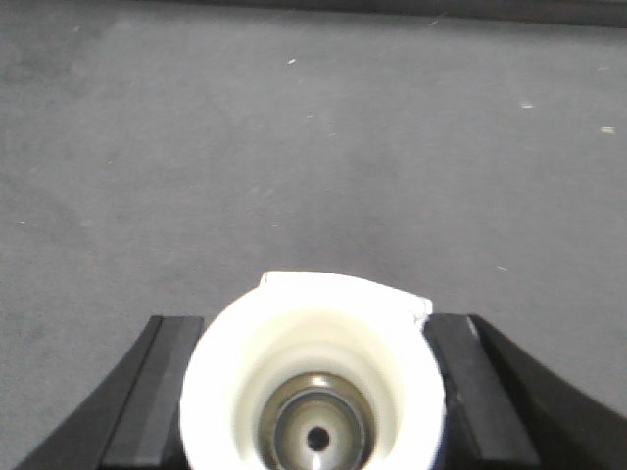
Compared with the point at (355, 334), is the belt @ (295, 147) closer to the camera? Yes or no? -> No.
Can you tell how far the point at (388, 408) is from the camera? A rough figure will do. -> About 98 mm.
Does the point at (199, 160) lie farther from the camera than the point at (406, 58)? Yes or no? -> No.
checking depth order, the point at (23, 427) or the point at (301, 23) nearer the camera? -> The point at (23, 427).
